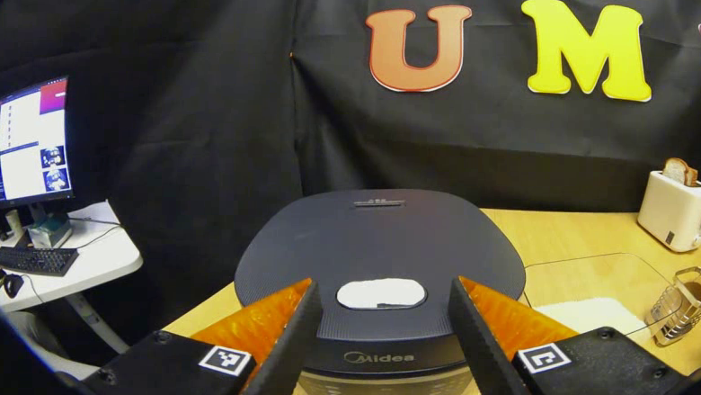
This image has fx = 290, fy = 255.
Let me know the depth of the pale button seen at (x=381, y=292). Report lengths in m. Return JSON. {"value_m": 0.160}
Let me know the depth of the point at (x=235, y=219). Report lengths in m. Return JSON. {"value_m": 0.899}
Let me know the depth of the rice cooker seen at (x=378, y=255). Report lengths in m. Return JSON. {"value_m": 0.194}
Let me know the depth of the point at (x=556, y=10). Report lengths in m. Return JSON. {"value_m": 0.400}
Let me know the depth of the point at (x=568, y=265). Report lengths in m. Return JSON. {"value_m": 0.386}
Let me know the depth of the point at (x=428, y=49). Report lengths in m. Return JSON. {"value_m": 0.654}
